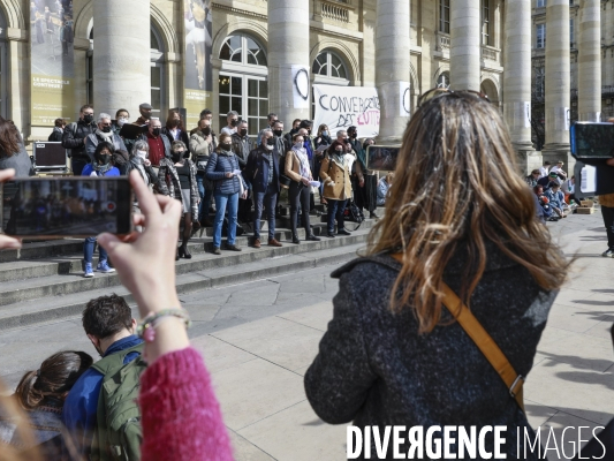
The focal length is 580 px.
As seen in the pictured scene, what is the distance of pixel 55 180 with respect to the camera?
1.19 metres

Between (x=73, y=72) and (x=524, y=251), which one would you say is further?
(x=73, y=72)

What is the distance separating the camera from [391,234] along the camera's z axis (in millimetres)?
1431

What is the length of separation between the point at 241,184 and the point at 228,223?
2.15 ft

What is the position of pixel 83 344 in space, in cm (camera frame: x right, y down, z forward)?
(-213, 108, 549)

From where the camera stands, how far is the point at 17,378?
180 inches

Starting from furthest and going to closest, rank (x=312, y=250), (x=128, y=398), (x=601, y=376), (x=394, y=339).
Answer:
1. (x=312, y=250)
2. (x=601, y=376)
3. (x=128, y=398)
4. (x=394, y=339)

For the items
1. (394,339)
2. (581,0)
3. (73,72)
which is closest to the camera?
(394,339)

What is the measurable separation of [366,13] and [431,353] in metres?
21.2

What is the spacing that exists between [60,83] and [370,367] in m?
12.8

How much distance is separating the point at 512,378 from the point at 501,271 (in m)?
0.26

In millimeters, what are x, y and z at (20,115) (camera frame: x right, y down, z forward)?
(-6218, -2485, 12479)

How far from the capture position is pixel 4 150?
7.45 metres

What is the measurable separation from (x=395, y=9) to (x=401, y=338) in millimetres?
16445

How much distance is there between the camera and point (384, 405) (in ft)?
4.61

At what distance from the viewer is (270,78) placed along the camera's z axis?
14139 mm

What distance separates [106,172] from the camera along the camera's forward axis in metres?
7.72

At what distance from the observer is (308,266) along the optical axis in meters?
9.43

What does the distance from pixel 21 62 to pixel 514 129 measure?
714 inches

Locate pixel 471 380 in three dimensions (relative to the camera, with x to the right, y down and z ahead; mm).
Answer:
(386, 352, 1360)

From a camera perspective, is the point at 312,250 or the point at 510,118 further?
the point at 510,118

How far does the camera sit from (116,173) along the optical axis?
7.79 meters

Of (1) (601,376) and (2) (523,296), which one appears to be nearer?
(2) (523,296)
